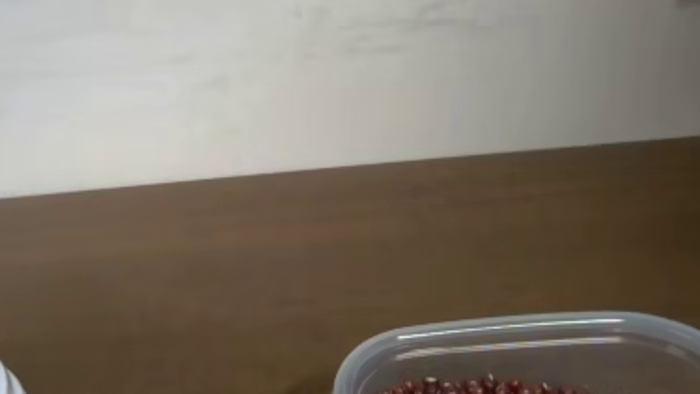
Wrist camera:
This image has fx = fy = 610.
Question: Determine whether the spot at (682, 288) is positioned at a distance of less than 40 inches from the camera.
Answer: Yep.

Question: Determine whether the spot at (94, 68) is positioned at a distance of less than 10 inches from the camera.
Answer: Nope.

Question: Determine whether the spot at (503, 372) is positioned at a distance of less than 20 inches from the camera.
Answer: Yep.

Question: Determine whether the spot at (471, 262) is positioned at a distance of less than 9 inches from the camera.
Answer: Nope.

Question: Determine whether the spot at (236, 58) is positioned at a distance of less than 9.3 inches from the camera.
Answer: Nope.

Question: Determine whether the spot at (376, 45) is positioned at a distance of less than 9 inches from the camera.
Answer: Nope.

